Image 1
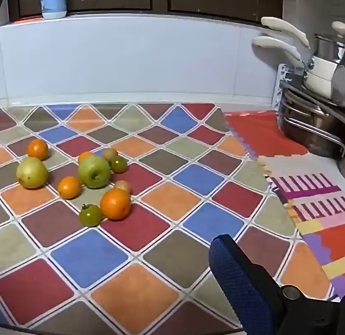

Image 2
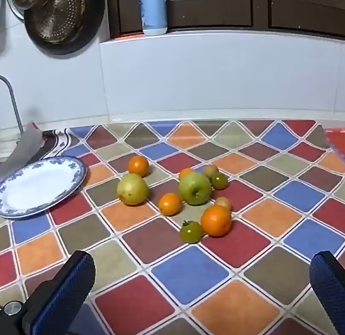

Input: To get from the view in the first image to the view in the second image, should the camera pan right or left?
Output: Left.
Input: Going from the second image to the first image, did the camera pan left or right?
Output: Right.
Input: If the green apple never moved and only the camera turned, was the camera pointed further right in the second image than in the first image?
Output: No.
